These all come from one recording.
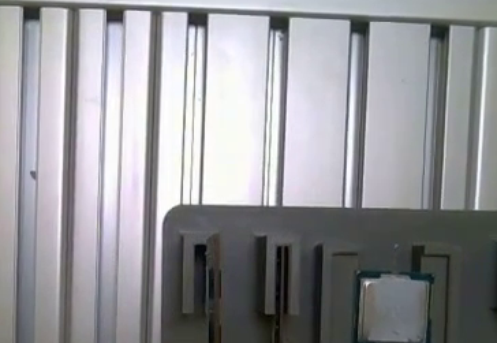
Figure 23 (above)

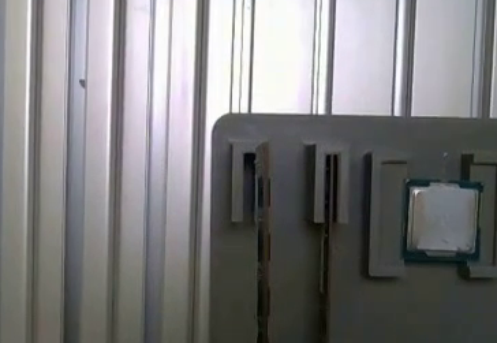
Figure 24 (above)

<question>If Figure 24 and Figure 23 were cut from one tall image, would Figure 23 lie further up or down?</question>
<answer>Up</answer>
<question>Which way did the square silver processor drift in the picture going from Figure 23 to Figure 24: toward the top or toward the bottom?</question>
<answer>Toward the top</answer>
